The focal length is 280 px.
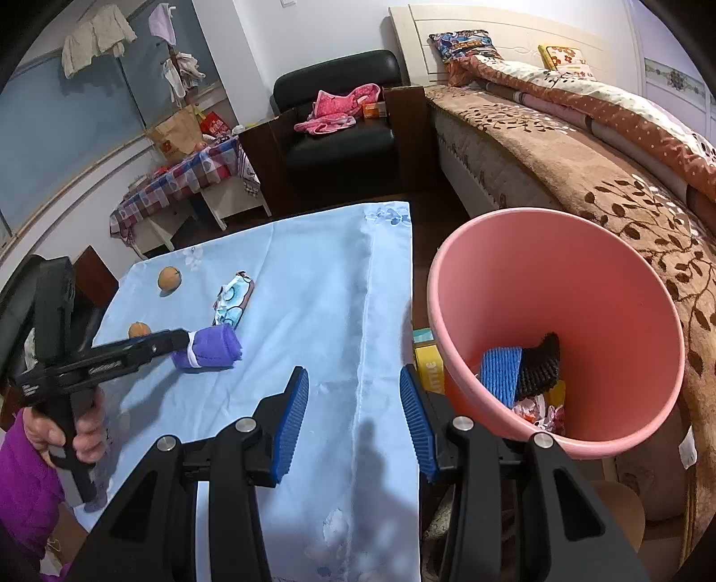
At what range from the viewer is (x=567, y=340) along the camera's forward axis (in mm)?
259

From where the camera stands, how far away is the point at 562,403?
26.6 cm

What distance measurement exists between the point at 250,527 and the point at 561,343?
1.182 feet

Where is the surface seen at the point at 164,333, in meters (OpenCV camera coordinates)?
(-0.168, 0.026, 0.199)

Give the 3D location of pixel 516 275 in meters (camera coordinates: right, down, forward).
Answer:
(0.164, -0.029, 0.248)

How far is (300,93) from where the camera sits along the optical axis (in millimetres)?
1294

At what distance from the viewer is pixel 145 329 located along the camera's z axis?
0.269 meters

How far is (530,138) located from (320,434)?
0.614m

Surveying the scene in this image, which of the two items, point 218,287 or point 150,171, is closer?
point 218,287

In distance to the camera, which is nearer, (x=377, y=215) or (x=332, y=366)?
(x=332, y=366)

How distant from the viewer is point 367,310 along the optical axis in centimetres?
21.5

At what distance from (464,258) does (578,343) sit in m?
0.192

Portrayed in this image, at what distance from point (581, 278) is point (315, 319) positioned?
0.269 meters

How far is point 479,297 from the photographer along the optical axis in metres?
0.250

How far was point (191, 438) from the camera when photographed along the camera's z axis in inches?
7.16

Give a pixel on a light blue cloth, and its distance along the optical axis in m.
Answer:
(313, 286), 0.263 m

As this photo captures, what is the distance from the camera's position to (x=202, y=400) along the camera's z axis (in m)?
0.206
